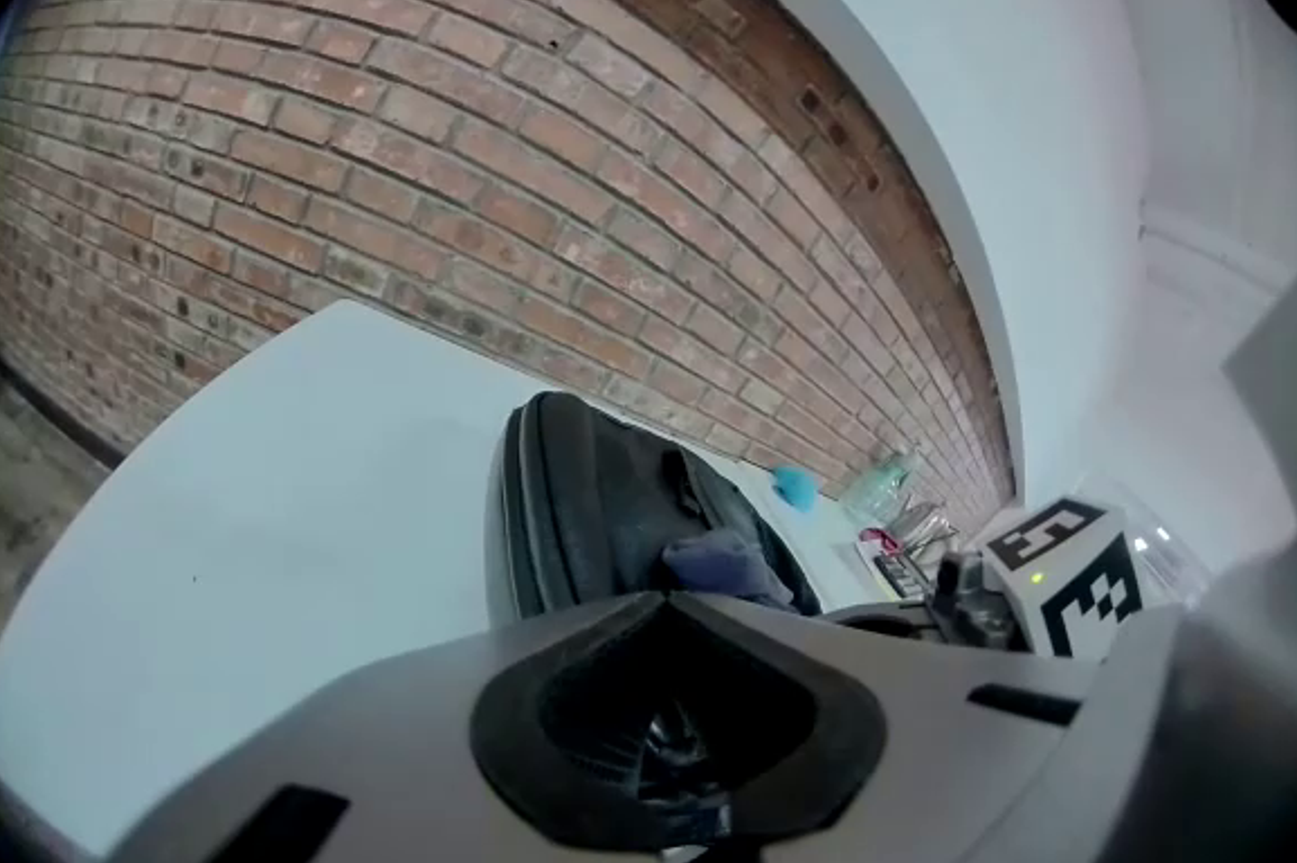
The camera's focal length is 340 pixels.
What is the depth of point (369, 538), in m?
0.207
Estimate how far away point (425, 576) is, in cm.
21.9
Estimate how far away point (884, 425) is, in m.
0.881
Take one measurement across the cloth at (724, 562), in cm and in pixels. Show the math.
Physical size ≈ 6.4 cm
Opposite edges: (661, 550), (771, 572)
Size in pixels = √((771 - 661)² + (572 - 550)²) = 112 px
